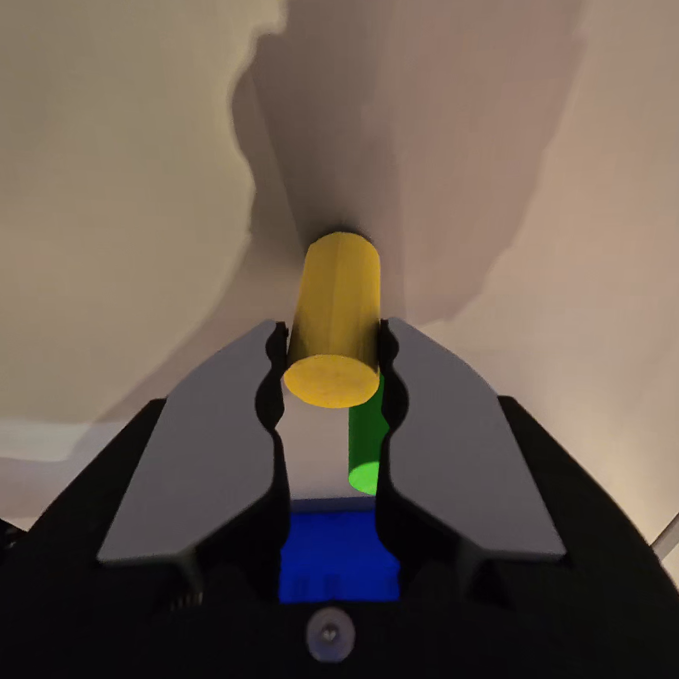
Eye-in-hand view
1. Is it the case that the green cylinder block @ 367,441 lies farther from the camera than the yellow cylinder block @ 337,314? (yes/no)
yes
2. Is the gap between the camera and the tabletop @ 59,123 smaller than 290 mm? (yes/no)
yes
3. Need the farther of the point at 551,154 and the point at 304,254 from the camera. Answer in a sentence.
Ranking the point at 551,154 and the point at 304,254 by depth, the farther comes out as the point at 304,254.
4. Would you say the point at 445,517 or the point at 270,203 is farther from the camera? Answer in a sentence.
Comparing how far the point at 445,517 and the point at 270,203 are from the camera, the farther is the point at 270,203.
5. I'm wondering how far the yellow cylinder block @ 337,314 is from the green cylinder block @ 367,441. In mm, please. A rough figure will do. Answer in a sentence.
The vector from the green cylinder block @ 367,441 to the yellow cylinder block @ 337,314 has a length of 70 mm.
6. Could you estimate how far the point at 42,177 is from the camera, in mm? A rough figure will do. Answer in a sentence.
The camera's distance to the point at 42,177 comes out to 148 mm.
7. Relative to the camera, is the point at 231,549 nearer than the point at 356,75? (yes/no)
yes
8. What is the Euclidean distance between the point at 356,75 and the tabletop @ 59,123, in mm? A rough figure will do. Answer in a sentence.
The point at 356,75 and the tabletop @ 59,123 sit about 97 mm from each other.
